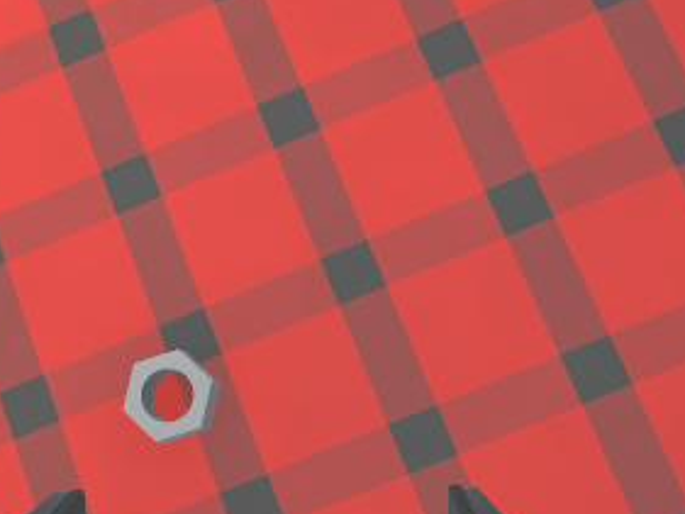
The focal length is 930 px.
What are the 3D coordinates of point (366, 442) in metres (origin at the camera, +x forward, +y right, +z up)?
(0.293, 0.008, -0.059)

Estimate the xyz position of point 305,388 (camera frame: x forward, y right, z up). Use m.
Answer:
(0.298, -0.012, -0.042)

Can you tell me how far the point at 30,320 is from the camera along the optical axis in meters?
0.310

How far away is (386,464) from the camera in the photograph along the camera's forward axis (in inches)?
11.46

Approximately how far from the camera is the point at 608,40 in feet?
1.032

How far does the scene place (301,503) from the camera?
0.290 meters

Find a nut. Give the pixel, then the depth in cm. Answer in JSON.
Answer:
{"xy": [152, 378], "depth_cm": 29.4}

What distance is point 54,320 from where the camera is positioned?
310 millimetres

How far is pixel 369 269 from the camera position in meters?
0.305

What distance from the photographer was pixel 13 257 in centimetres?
31.6

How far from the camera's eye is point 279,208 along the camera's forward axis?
0.312 meters
